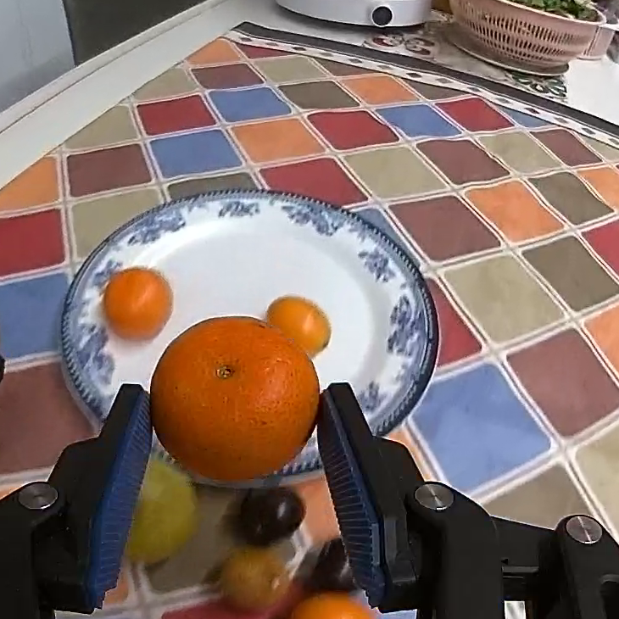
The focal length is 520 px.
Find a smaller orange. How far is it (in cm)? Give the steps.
Location: (299, 318)
Edges: (274, 300), (328, 342)
Span in pixels = √((328 − 274)² + (342 − 300)²) = 68 px
Physical span ≈ 3.7 cm
Depth = focal length × physical span ÷ span in pixels = 520 × 3.7 ÷ 68 = 28.3 cm
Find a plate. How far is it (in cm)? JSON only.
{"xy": [228, 253], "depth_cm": 34.5}
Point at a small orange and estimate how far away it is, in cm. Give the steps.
Location: (139, 299)
Edges: (137, 267), (137, 339)
Span in pixels = 339 − 267 = 72 px
Physical span ≈ 4.0 cm
Depth = focal length × physical span ÷ span in pixels = 520 × 4.0 ÷ 72 = 28.9 cm
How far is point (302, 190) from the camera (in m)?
0.40
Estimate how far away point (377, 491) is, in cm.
7.7
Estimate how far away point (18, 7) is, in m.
0.99
